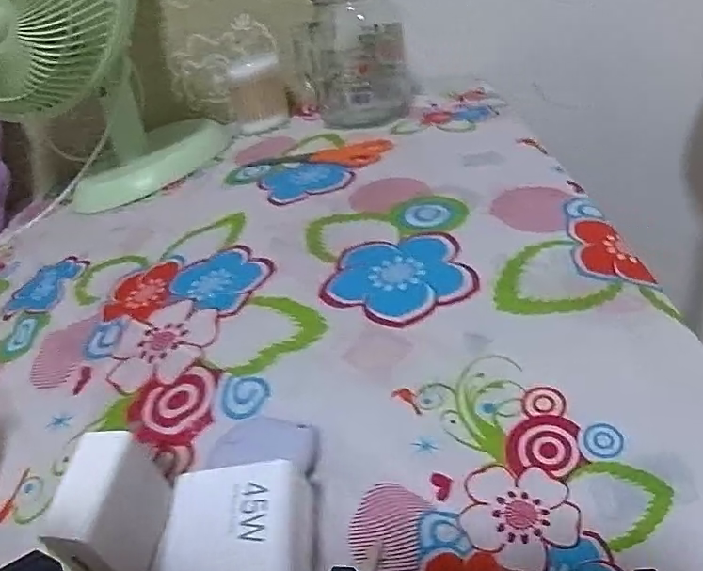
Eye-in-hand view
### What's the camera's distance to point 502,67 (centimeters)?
63.2 centimeters

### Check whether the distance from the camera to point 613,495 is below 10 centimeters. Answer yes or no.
no

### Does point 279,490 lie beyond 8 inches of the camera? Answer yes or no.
no

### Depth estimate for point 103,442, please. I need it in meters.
0.192 meters

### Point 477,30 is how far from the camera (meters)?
0.610 meters

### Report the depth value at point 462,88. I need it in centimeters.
59.1 centimeters

